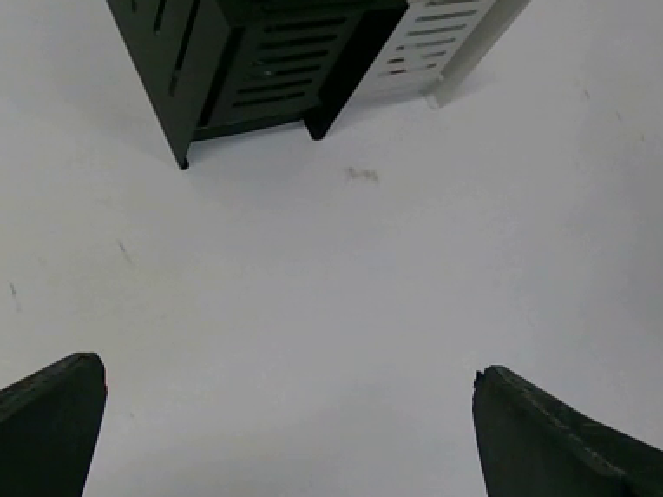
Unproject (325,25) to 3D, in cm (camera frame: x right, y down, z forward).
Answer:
(-0.3, -11.7, 36.8)

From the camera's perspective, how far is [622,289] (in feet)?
1.755

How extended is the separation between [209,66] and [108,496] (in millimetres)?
225

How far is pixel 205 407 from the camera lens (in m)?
0.370

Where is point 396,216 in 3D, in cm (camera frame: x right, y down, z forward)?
(4.5, -2.2, 47.9)

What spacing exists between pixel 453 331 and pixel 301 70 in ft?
0.636

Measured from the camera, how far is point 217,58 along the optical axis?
0.350m

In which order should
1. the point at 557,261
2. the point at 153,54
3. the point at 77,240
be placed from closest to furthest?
the point at 77,240 → the point at 153,54 → the point at 557,261

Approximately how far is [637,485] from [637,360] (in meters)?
0.477

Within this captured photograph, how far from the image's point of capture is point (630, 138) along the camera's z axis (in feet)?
2.035

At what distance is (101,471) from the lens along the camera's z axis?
0.335 metres

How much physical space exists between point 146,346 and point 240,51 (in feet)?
0.541

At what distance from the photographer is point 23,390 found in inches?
4.59

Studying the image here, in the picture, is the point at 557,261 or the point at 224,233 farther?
the point at 557,261

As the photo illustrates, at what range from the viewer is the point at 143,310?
0.380m

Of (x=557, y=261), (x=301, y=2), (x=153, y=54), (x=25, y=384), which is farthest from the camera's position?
(x=557, y=261)

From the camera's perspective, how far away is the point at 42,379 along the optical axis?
12.4cm

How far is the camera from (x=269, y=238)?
17.00 inches

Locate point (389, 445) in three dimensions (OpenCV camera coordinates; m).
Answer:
(0.035, 0.118, 0.402)

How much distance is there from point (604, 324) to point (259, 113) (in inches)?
11.70

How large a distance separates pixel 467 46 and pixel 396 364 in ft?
0.741

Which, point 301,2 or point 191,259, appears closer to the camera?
point 301,2

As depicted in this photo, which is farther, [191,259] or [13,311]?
[191,259]
